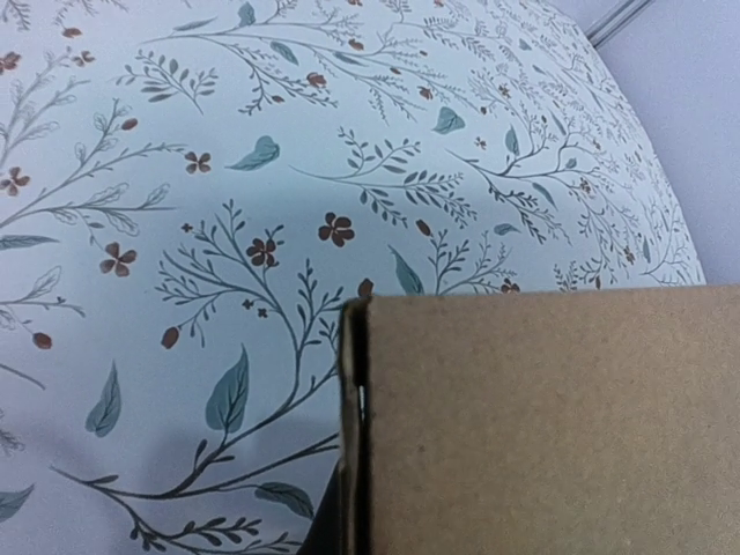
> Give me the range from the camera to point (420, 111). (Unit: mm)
230
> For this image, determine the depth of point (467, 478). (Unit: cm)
4.3
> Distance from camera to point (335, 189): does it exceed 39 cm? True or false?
False
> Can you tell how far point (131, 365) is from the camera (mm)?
119
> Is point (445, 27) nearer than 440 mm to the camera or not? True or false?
True
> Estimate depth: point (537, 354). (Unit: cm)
5.1
